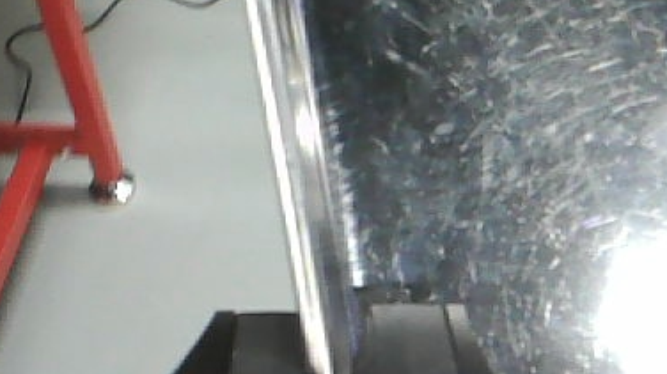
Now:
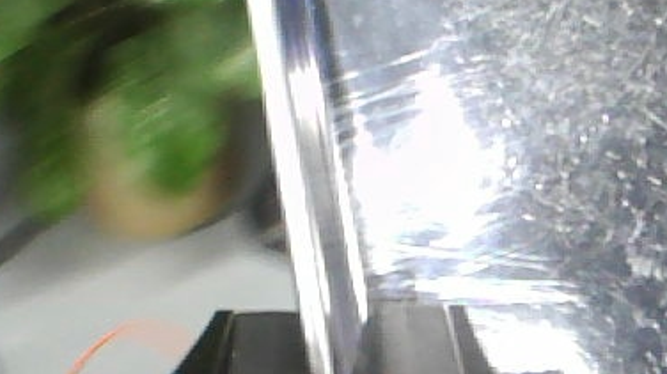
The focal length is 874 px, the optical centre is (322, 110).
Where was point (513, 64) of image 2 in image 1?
[501, 69]
